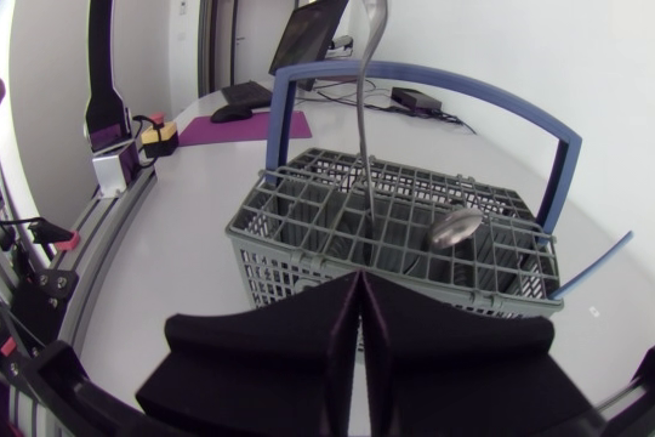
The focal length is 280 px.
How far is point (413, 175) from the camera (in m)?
0.25
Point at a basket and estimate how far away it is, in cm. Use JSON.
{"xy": [301, 231], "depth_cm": 16.3}
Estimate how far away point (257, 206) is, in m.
0.18
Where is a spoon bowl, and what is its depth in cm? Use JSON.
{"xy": [455, 227], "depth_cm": 14.9}
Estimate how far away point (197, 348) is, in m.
0.04
